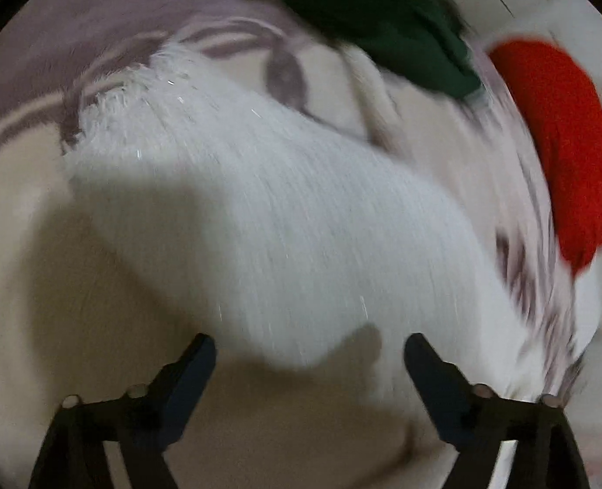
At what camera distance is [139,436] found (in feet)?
0.15

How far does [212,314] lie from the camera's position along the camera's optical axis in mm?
121

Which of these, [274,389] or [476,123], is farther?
[476,123]

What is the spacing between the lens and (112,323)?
0.10 m

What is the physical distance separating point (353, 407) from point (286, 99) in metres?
0.21

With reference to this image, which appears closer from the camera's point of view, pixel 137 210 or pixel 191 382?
pixel 191 382

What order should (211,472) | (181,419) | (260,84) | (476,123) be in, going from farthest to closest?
(476,123) > (260,84) > (211,472) > (181,419)

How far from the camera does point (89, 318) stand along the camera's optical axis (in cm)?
9.4

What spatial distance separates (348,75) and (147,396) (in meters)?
0.24

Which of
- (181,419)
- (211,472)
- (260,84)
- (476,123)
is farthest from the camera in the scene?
(476,123)

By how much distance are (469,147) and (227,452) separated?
36.6cm

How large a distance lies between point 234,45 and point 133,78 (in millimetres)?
73

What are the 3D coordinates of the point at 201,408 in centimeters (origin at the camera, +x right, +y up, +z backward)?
(-5.1, -8.2, -11.0)

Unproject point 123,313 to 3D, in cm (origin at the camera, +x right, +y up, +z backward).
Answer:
(-8.3, -3.1, -10.3)

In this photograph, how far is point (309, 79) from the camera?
169 millimetres

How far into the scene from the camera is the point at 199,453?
103 millimetres

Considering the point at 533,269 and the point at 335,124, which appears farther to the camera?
the point at 533,269

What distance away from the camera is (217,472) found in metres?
0.10

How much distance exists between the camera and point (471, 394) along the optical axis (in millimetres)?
60

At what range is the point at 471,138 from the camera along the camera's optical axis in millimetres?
269

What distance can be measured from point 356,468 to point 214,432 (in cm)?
11.1

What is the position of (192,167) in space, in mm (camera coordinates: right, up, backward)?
(-56, 40, -125)

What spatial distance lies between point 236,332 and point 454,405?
0.333ft
